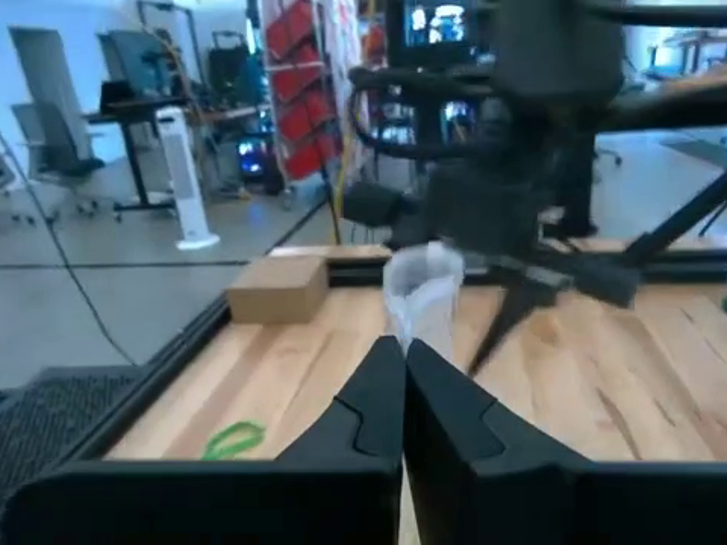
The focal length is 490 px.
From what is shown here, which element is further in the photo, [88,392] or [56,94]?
[56,94]

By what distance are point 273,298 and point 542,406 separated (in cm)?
33.7

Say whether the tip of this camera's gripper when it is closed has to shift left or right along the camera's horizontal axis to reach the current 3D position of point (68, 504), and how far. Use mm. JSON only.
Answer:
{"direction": "left", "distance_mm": 30}

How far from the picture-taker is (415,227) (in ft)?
1.005

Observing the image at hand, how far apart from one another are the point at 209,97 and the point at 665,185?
3.657 metres

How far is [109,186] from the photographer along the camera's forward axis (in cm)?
447.3

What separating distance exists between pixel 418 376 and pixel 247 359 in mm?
491

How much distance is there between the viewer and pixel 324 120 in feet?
12.430

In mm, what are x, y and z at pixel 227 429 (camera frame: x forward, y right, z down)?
(437, -122, 141)

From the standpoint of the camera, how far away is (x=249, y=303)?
2.025 feet

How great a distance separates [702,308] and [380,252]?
0.431 m

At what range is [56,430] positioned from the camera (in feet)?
2.310

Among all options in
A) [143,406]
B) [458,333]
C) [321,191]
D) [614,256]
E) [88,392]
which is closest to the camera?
[143,406]

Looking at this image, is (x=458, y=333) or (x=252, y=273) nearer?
(x=458, y=333)

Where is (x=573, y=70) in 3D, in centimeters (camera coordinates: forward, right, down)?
(21.9, 9.3, -9.0)

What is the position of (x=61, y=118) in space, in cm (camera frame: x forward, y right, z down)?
(434.1, -270.3, -137.4)

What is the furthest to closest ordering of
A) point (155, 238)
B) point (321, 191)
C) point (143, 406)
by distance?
point (321, 191) → point (155, 238) → point (143, 406)

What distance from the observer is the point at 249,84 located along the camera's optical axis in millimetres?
4308

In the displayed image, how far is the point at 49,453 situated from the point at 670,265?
0.858 meters

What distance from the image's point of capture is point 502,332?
0.298 m

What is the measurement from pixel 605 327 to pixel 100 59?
16.353ft

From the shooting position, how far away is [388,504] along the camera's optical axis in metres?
0.035

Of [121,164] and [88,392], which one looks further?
[121,164]

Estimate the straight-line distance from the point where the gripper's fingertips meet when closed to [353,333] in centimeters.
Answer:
47.4

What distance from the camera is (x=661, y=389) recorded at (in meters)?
0.430

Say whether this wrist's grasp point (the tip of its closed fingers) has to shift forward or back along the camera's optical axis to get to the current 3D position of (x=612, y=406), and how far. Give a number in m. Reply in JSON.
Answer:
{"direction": "forward", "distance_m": 0.307}

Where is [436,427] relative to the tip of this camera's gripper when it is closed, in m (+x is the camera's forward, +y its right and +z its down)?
(-0.037, 0.002, 0.003)
